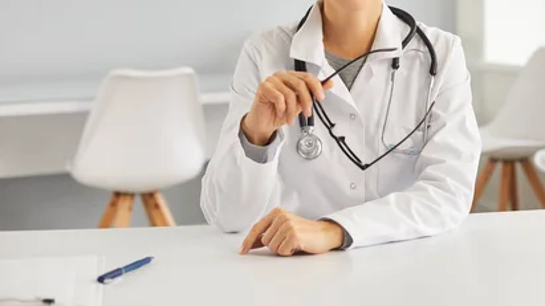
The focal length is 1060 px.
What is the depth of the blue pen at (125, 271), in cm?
150.1
